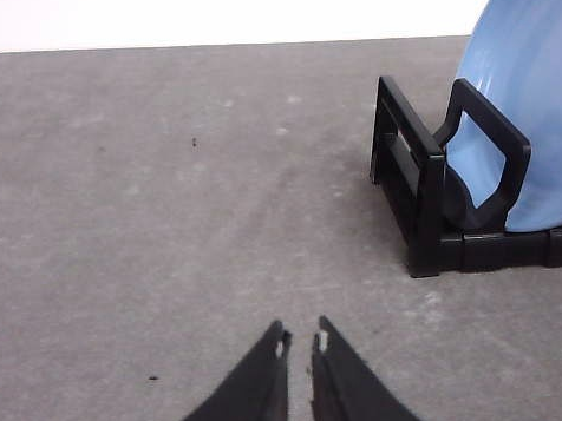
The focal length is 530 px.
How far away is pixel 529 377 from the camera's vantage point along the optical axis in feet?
0.814

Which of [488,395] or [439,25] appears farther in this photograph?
[439,25]

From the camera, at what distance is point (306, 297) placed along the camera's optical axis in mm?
298

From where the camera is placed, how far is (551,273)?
31.0 centimetres

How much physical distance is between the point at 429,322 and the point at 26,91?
0.492 metres

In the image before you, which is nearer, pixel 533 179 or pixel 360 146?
pixel 533 179

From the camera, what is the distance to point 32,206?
384mm

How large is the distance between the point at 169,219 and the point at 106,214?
0.045 metres

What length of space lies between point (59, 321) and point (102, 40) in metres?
0.509

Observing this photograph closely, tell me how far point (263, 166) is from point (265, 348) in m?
0.323

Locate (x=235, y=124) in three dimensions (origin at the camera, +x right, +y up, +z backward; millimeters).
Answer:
(-42, 80, -497)

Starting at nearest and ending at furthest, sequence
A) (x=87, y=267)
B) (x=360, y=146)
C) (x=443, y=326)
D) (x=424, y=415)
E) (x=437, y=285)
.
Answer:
(x=424, y=415) < (x=443, y=326) < (x=437, y=285) < (x=87, y=267) < (x=360, y=146)

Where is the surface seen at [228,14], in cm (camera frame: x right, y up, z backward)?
(-6.7, 25.1, -69.1)

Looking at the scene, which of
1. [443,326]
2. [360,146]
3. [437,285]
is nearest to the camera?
[443,326]

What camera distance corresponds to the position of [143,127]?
0.493 m

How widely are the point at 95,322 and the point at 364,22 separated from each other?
56.1cm

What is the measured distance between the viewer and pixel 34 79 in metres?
0.607

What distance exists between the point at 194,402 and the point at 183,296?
72mm

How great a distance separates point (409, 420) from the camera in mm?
83

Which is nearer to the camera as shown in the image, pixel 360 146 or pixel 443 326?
pixel 443 326

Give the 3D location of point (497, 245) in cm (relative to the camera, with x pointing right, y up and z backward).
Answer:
(12.5, -2.0, -30.5)

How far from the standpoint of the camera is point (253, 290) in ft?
0.996

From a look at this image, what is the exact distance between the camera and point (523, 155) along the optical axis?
280 mm
